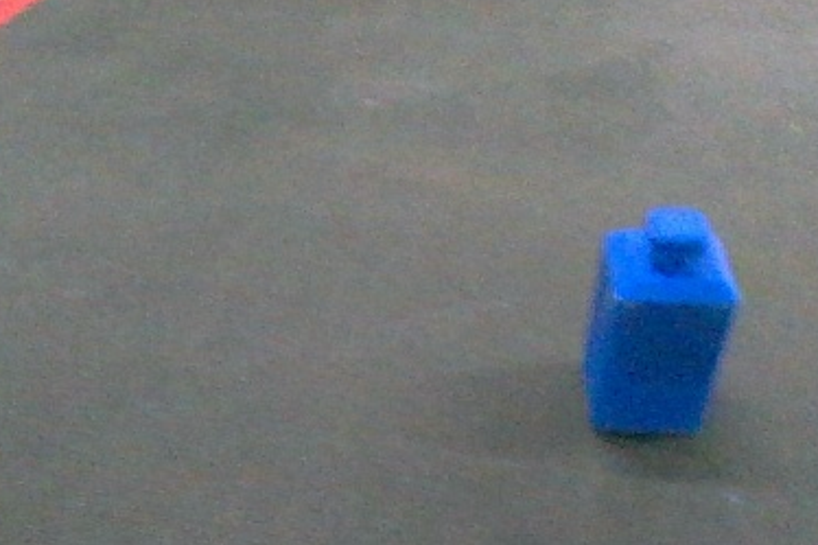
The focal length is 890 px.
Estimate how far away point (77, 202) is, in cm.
54.9
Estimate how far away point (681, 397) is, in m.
0.362
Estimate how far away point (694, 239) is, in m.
0.329
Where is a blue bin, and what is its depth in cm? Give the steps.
Pixel: (665, 290)
Opposite edges: (640, 434), (683, 208)
Apparent size = √((683 - 640)² + (434 - 208)²) = 230 px
Real size ≈ 9.5 cm
Distance from the camera = focal length × real size / apparent size = 890 × 9.5 / 230 = 36.8 cm
